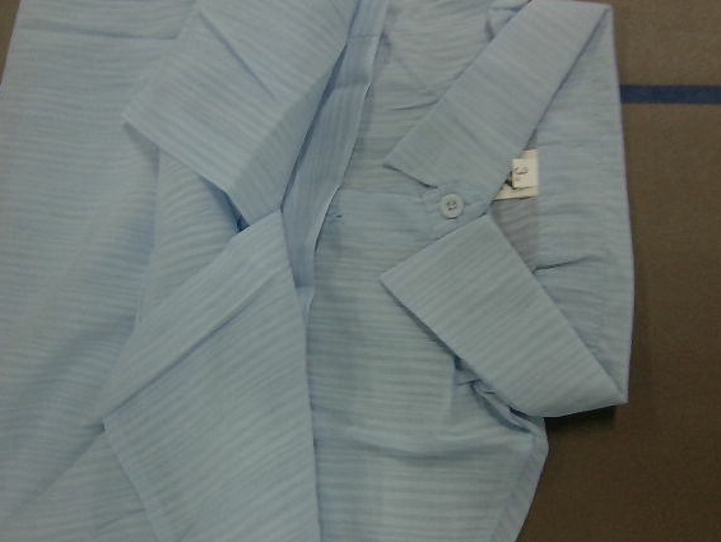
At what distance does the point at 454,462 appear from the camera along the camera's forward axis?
270 millimetres

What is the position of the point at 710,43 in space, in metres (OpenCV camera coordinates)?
(0.172, -0.112, 0.294)

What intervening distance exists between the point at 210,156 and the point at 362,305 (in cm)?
12.1

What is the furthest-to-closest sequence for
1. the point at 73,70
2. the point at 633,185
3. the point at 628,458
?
the point at 73,70
the point at 633,185
the point at 628,458

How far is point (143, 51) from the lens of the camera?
1.235 ft

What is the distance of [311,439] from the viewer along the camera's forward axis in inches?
11.09

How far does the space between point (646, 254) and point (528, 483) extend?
11.9cm

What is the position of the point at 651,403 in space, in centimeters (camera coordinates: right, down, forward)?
(12.8, 5.8, 26.2)

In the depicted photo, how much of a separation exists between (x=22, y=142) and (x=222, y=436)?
23.9cm

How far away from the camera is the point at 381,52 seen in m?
0.34

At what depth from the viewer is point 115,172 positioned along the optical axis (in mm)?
358

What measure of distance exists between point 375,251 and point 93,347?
166mm

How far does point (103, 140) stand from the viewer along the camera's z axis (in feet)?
1.21

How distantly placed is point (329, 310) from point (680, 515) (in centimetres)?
18.0

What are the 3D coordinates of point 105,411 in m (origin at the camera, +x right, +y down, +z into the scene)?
(-0.136, 0.075, 0.309)

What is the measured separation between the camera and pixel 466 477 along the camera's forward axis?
26.8 cm

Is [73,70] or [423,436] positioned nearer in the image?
[423,436]

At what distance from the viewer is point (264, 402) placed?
0.29 metres

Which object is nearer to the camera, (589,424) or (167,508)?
(589,424)

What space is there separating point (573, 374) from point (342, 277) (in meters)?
0.12

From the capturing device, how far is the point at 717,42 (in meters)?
0.29

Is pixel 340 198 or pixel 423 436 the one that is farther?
pixel 340 198

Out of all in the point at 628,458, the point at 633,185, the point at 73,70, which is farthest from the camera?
the point at 73,70
